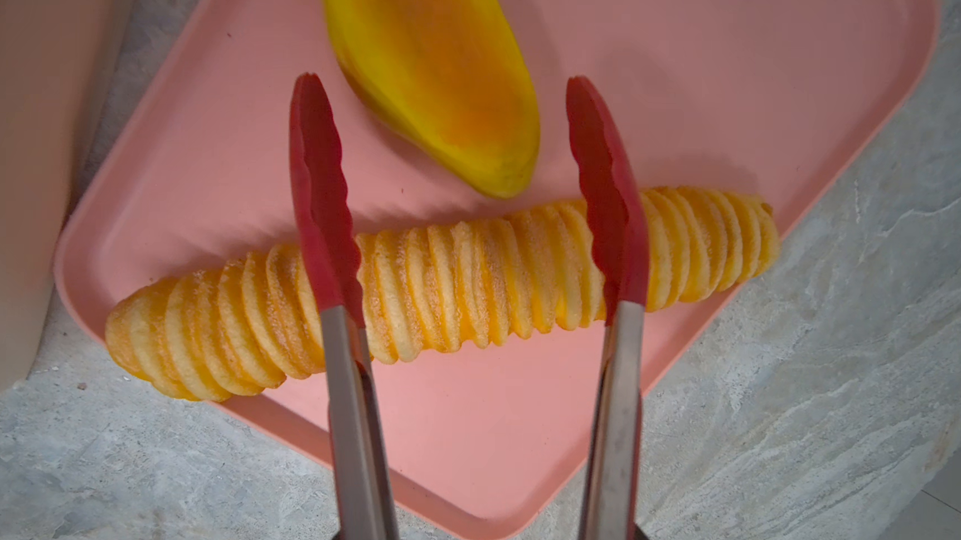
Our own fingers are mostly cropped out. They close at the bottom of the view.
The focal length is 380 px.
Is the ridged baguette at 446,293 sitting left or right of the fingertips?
Left.
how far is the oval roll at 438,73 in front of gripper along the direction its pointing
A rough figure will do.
Approximately 9 cm.
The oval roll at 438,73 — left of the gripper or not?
Yes.
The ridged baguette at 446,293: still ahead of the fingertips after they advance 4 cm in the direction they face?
Yes.
